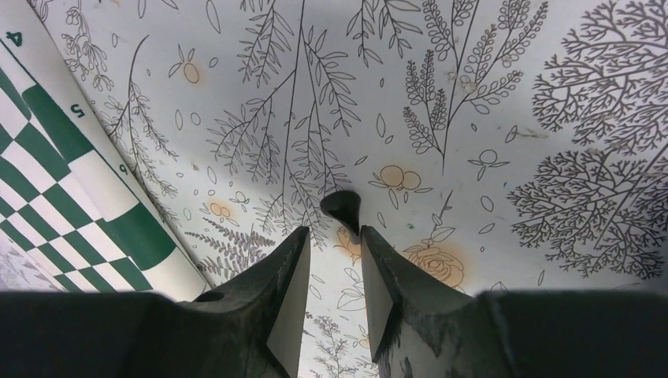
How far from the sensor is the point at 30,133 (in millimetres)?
222

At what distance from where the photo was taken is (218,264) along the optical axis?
229 millimetres

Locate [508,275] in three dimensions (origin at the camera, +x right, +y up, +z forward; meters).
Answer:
(0.073, -0.035, 0.144)

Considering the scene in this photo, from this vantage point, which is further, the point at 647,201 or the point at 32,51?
the point at 32,51

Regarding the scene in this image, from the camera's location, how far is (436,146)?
12.4cm

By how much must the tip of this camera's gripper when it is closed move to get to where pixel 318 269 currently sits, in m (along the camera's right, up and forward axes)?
(-0.010, -0.025, 0.042)

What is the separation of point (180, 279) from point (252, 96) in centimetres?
14.0

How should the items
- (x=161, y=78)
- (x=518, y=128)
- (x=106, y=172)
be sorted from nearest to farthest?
(x=518, y=128) → (x=161, y=78) → (x=106, y=172)

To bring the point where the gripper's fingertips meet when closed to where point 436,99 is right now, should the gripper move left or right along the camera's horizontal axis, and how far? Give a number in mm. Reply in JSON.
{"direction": "right", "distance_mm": 34}

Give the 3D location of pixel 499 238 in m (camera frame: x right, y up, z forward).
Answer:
(0.065, -0.018, 0.135)

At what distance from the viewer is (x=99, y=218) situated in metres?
0.254

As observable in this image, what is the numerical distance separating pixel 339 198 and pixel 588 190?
3.62 inches

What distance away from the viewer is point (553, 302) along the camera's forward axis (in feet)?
0.108

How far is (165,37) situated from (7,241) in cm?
38.5

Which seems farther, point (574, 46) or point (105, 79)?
point (105, 79)

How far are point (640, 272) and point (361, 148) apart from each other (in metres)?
0.111

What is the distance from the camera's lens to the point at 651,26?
0.085m

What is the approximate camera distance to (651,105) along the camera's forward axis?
0.094m

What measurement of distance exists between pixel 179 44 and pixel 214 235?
11.3 centimetres

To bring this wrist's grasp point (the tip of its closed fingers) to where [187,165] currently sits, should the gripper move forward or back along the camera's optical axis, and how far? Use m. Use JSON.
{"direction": "forward", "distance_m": 0.034}

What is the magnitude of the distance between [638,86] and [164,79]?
17.5cm

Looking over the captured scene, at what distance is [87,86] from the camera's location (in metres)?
0.178

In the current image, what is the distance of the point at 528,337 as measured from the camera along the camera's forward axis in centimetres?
3.1

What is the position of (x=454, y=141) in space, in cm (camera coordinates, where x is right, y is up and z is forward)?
(4.1, 1.8, 12.0)

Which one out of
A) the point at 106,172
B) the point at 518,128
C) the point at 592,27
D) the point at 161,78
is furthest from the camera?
the point at 106,172

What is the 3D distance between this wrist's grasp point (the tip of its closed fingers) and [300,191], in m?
0.028

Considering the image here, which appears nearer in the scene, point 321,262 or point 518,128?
point 518,128
